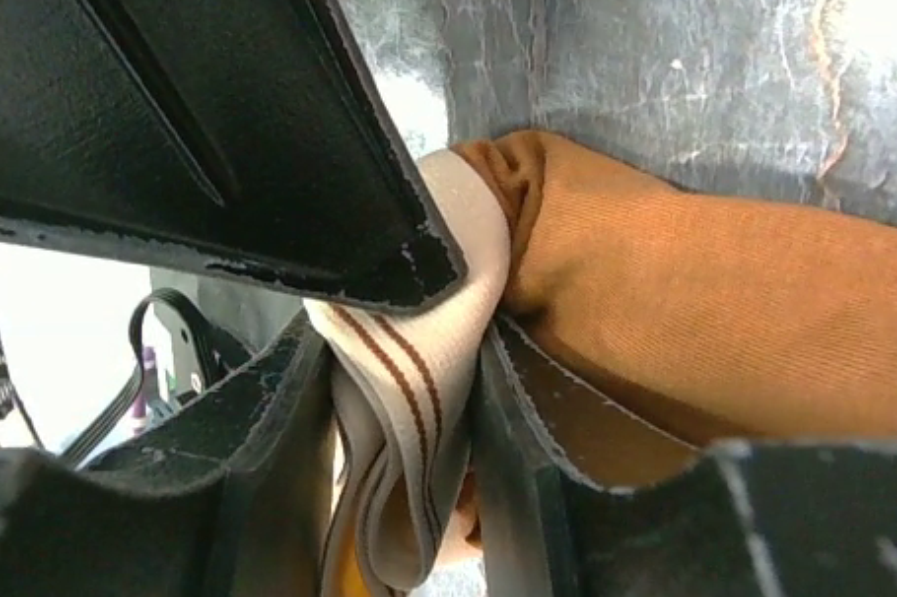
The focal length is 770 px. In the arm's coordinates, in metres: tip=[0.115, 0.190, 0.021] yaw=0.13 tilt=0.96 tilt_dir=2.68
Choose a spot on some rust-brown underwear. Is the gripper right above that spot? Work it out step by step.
Rust-brown underwear: pixel (773, 310)
Spot straight below the gripper: (462, 294)
Error right in the image ≈ 0.064 m
Error up in the image ≈ 0.027 m (measured in the arm's xy plane; from this camera angle, the point appears below the landing spot)
Image right, in the arm's axes = (cos(yaw), sin(yaw)) = (cos(0.13), sin(0.13)) = (0.992, 0.130)
Image up, in the arm's axes = (-sin(yaw), cos(yaw)) = (-0.130, 0.992)
Move = error right × image right + error up × image up = 0.064 × (0.992, 0.130) + 0.027 × (-0.130, 0.992) = (0.060, 0.035) m
Goal = tip + move = (0.115, 0.190) + (0.060, 0.035) = (0.175, 0.225) m
Distance to move = √(0.060² + 0.035²) = 0.069 m
Lined up (within 0.02 m)? 0.069 ≥ 0.02, so no
